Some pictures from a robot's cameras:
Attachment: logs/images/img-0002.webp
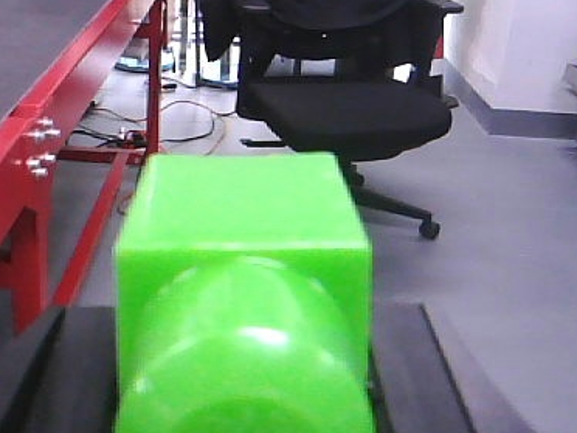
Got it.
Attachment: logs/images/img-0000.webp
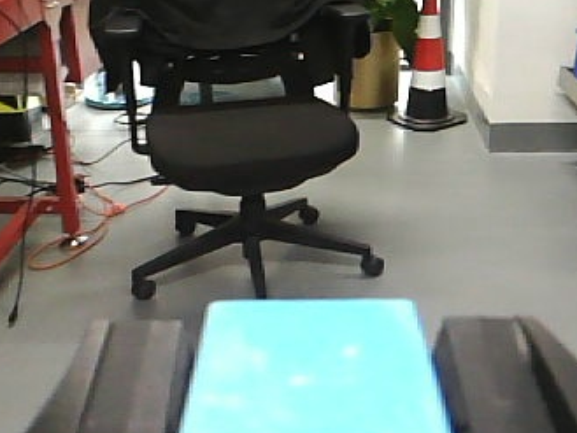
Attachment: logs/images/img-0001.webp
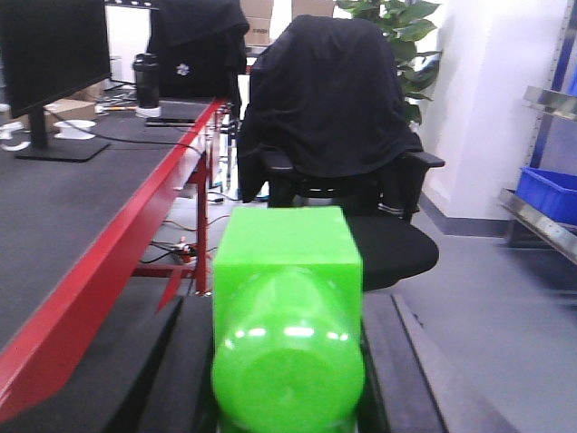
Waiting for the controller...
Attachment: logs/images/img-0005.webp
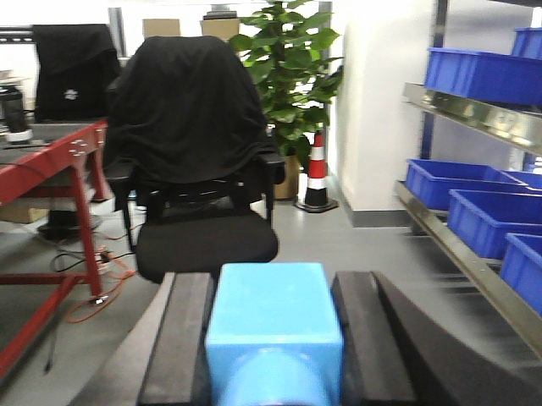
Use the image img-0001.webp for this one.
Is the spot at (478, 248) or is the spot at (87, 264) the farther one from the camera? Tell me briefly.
It's the spot at (478, 248).
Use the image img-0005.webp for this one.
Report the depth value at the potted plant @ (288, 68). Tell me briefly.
Depth: 252.5 cm.
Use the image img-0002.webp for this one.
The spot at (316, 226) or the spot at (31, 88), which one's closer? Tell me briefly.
I'd say the spot at (316, 226).
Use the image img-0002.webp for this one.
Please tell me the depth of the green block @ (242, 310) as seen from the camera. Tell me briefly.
It's 8.3 cm away.
